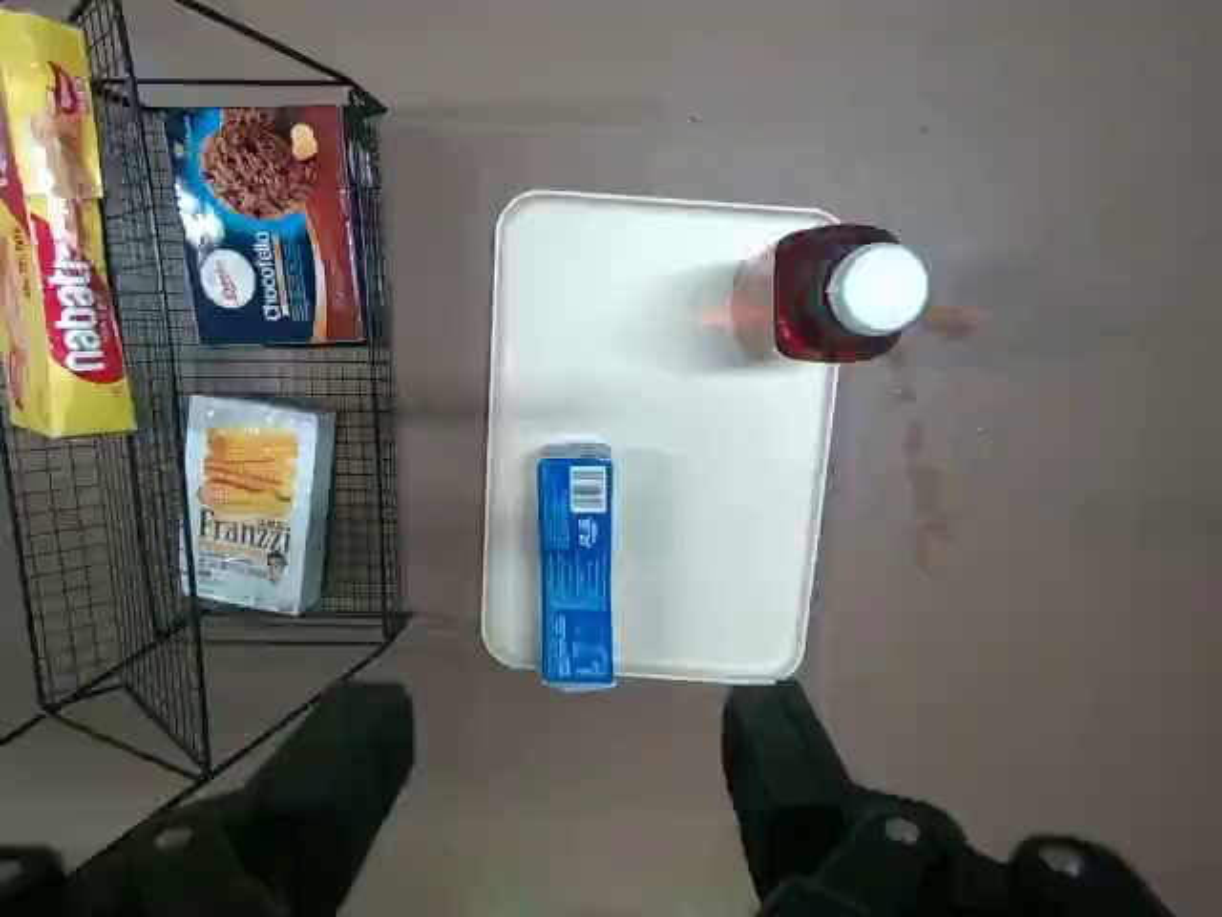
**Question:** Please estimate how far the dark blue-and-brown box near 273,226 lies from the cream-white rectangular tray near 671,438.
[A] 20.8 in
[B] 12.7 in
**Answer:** B

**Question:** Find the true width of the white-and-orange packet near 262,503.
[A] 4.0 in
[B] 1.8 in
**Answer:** A

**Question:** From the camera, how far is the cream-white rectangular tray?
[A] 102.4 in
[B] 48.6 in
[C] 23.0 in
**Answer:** C

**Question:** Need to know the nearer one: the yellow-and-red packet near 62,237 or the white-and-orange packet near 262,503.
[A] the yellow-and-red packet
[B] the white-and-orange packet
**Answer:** A

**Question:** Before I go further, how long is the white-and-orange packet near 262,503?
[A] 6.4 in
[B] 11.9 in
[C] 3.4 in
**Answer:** A

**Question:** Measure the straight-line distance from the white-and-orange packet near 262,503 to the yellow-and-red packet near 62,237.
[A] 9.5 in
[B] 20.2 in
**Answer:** A

